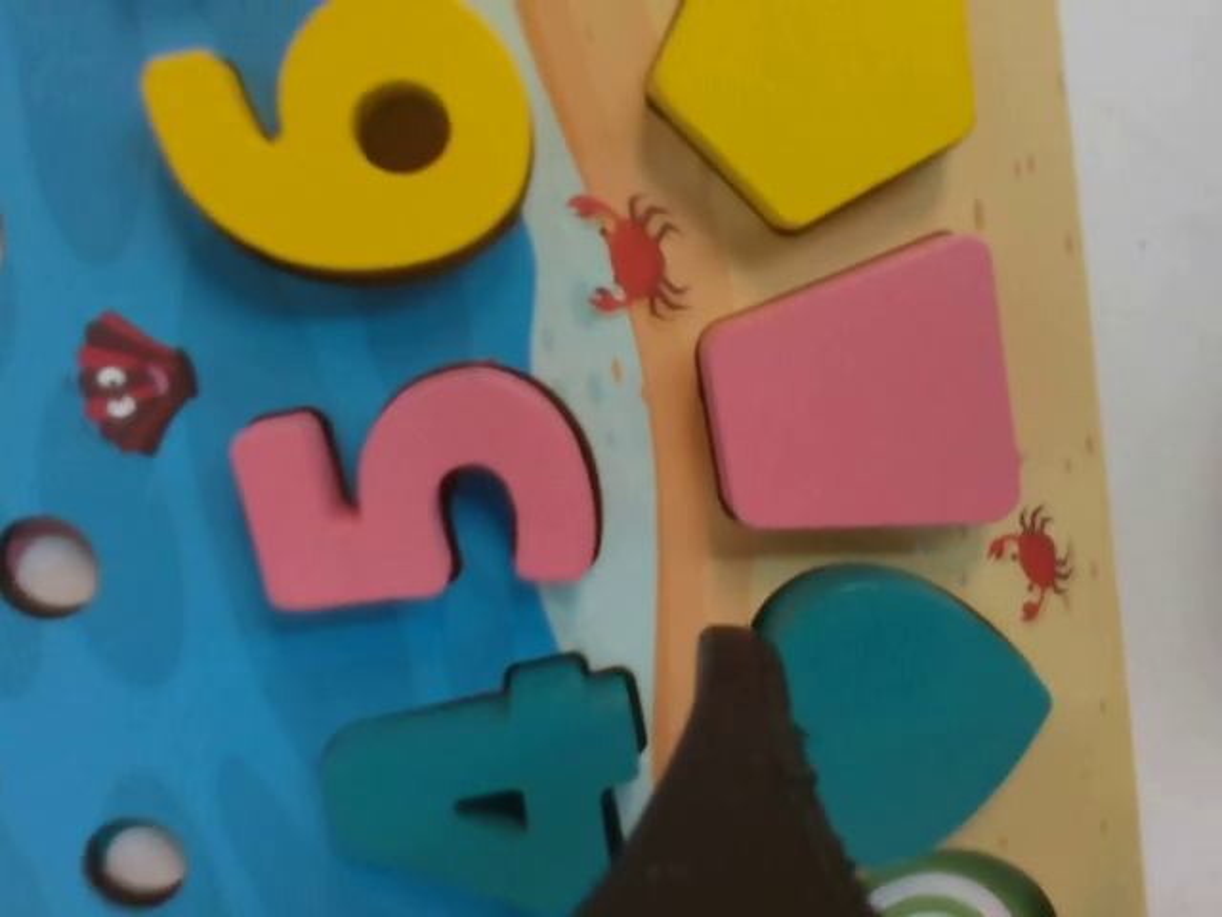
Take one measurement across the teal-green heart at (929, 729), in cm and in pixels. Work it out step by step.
True size ≈ 3.4 cm
Opposite edges: (866, 566), (965, 822)
Apparent size = √((965 - 866)² + (822 - 566)²) = 274 px
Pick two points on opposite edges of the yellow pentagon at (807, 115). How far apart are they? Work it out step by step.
True size ≈ 3.2 cm
Opposite edges: (665, 115), (974, 115)
Apparent size = 974 - 665 = 309 px
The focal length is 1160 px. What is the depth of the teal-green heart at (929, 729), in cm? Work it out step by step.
Depth = focal length · true size / apparent size = 1160 · 3.4 / 274 = 14.4 cm
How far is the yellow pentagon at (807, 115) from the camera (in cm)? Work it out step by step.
Depth = focal length · true size / apparent size = 1160 · 3.2 / 309 = 12.0 cm
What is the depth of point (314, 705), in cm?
13.7
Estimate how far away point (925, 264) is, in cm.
12.3
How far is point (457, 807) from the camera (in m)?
0.134
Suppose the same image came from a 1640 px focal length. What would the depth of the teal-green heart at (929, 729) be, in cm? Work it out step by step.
Depth = focal length · true size / apparent size = 1640 · 3.4 / 274 = 20.4 cm
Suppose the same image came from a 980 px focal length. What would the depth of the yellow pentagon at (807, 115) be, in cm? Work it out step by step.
Depth = focal length · true size / apparent size = 980 · 3.2 / 309 = 10.1 cm
